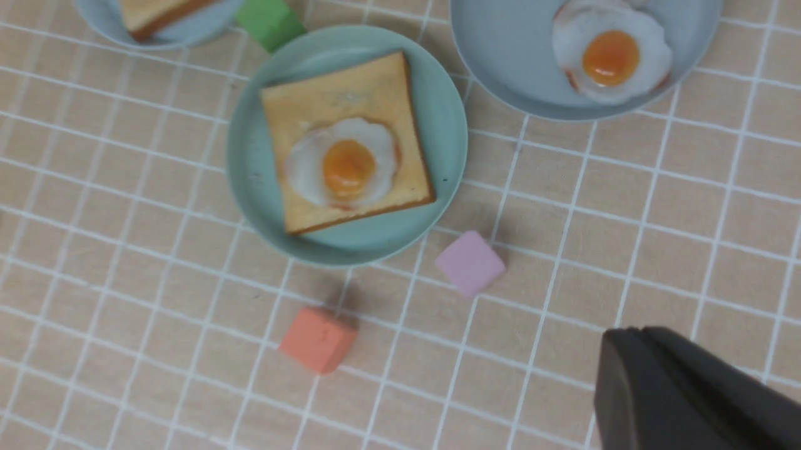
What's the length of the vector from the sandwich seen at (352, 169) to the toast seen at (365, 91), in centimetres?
It's about 6 cm.

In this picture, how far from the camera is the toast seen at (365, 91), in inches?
Maybe 17 in.

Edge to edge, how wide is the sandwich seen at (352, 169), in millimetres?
Roughly 111 mm.

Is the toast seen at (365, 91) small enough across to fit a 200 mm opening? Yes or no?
Yes.

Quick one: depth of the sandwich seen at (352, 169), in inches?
Roughly 16 in.

